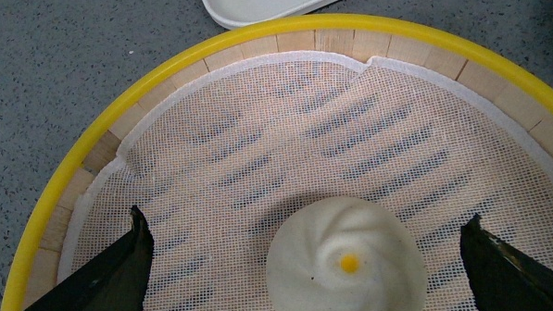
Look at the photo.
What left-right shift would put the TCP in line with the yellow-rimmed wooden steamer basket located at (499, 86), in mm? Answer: 82 mm to the right
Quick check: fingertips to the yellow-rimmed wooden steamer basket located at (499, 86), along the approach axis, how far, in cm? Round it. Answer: 6 cm
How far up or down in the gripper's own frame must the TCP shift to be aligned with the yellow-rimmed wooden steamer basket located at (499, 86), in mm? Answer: 22 mm up
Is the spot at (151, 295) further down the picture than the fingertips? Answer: yes
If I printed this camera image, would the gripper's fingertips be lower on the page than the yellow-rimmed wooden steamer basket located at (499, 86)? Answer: yes
